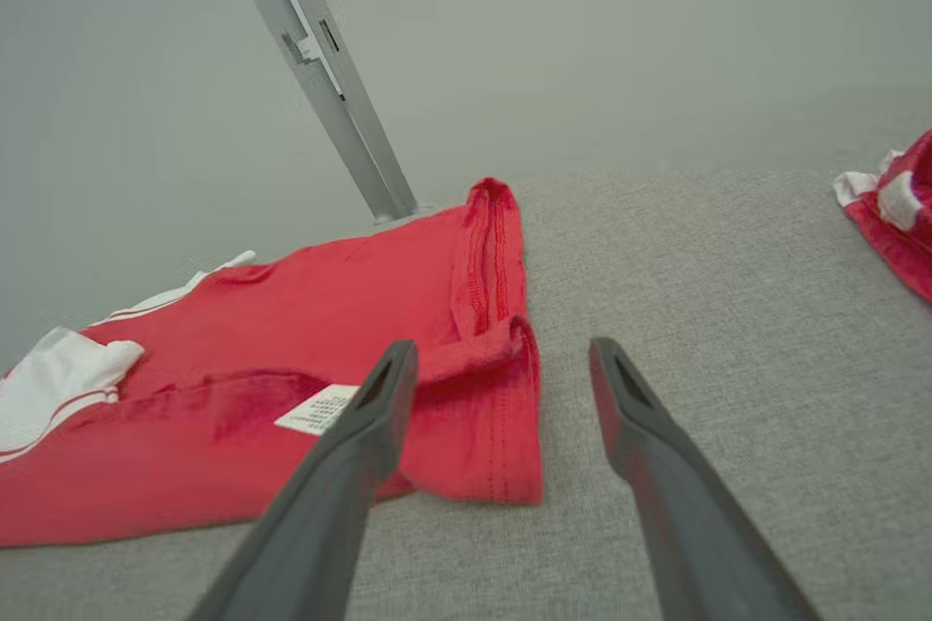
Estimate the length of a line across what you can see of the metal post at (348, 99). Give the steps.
Real size ≈ 8.0 cm
Endpoints: (316, 116), (366, 91)
Size in the image = √((366 − 316)² + (116 − 91)²) = 56 px
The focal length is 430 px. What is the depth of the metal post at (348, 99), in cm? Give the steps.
Distance = focal length × real size / size in the image = 430 × 8.0 / 56 = 61.4 cm
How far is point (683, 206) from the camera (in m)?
0.26
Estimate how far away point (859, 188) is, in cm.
21.7
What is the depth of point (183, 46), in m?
0.53
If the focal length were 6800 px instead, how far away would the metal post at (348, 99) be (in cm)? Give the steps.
Distance = focal length × real size / size in the image = 6800 × 8.0 / 56 = 971.4 cm
